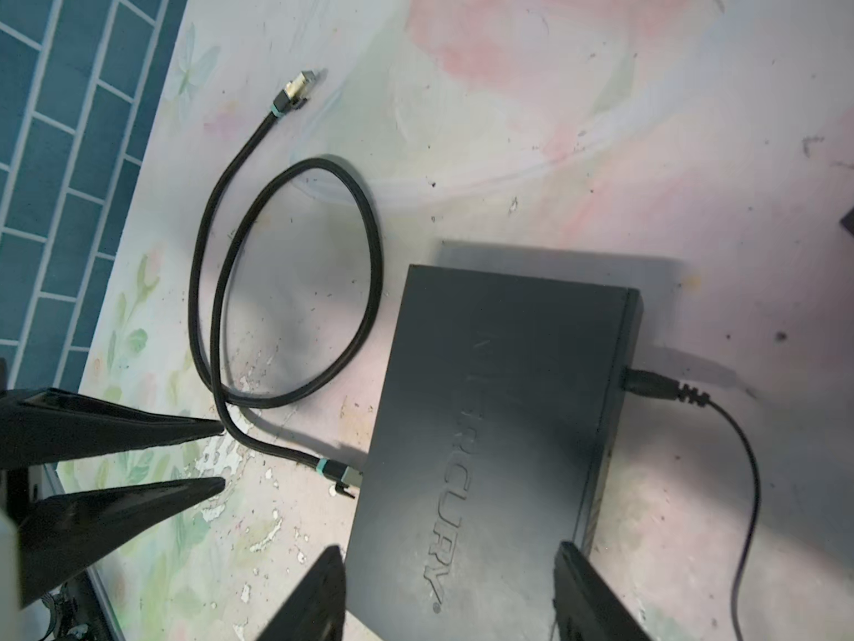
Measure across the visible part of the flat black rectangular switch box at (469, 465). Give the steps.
Actual span ≈ 10.2 cm
Edge pixels: (370, 444), (597, 494)
Apparent span = √((597 - 370)² + (494 - 444)²) = 232 px
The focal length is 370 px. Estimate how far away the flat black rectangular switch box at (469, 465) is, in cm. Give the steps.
Depth = focal length × actual span / apparent span = 370 × 10.2 / 232 = 16.3 cm
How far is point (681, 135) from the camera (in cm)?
15.1
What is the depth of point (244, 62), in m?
0.348
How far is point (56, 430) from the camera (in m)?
0.135
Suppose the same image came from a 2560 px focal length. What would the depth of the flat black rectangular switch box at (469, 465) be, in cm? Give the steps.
Depth = focal length × actual span / apparent span = 2560 × 10.2 / 232 = 112.6 cm
